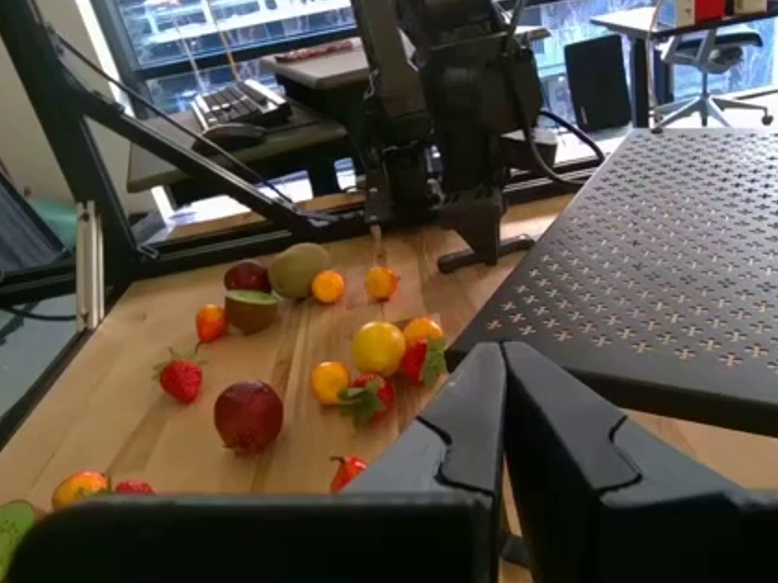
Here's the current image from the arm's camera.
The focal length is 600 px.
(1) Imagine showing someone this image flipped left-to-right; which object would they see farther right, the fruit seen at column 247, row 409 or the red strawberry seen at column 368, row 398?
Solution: The fruit
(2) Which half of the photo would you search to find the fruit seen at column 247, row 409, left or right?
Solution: Left
